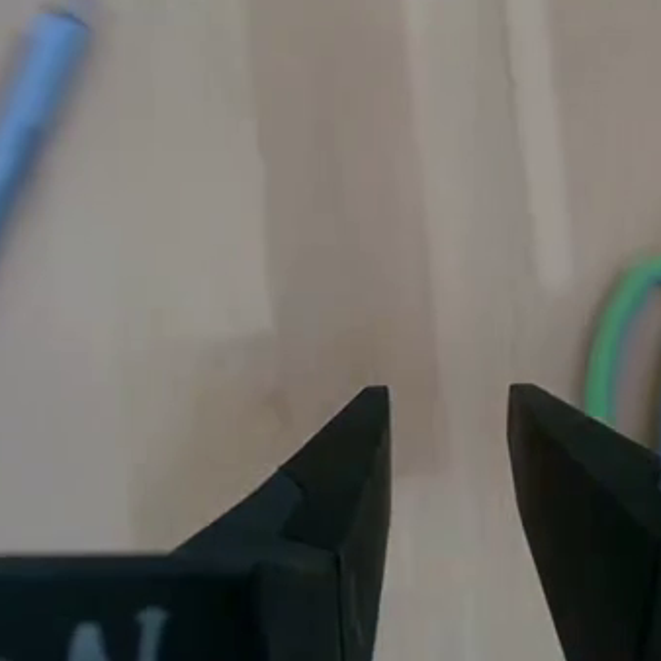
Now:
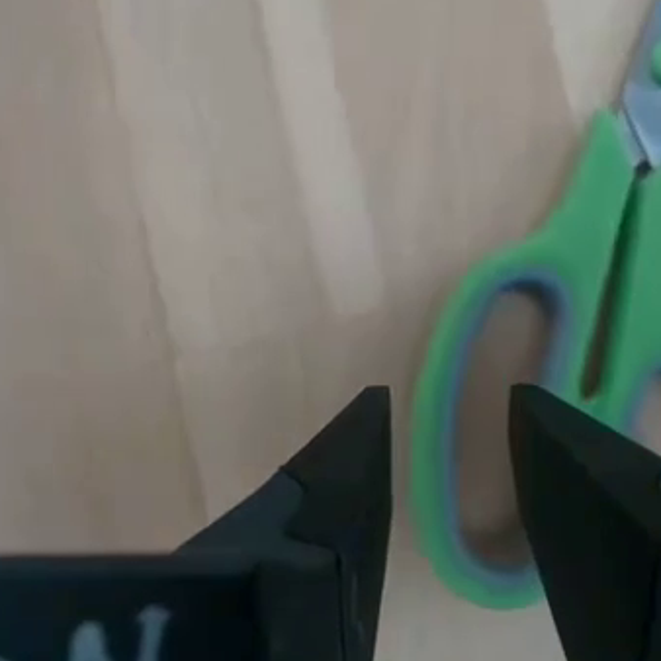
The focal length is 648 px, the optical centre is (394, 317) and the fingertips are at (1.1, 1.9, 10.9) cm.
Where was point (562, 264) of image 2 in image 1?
out of view
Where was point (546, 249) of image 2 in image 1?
out of view
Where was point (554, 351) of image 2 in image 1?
out of view
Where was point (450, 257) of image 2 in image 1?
[622, 260]
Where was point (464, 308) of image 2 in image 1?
[632, 292]
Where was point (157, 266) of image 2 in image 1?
[429, 252]
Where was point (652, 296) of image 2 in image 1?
out of view
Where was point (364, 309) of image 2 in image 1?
[562, 294]
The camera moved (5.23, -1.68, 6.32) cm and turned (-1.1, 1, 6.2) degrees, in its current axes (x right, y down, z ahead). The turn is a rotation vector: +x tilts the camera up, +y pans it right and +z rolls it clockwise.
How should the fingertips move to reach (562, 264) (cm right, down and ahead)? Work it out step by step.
Match in image 1: out of view, so can't triangulate
Depth ≈ 13.0 cm
Right of the camera = (x - centre x) · depth / focal length = (562 - 394) · 13.0 / 648 = 3.4 cm
Down from the camera = (y - centre y) · depth / focal length = (264 - 317) · 13.0 / 648 = -1.1 cm
From the fingertips = (right, down, depth) - fingertips = (3.4, -1.1, 13.0) - (1.1, 1.9, 10.9) = (2.3, -3.0, 2.1) cm
Between the fingers? no
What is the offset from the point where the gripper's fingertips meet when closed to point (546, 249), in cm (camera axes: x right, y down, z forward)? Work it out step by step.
Match in image 1: out of view, so can't triangulate
Depth ≈ 13.0 cm
Right of the camera = (x - centre x) · depth / focal length = (546 - 394) · 13.0 / 648 = 3.0 cm
Down from the camera = (y - centre y) · depth / focal length = (249 - 317) · 13.0 / 648 = -1.4 cm
From the fingertips = (right, down, depth) - fingertips = (3.0, -1.4, 13.0) - (1.1, 1.9, 10.9) = (1.9, -3.3, 2.1) cm
Between the fingers? no
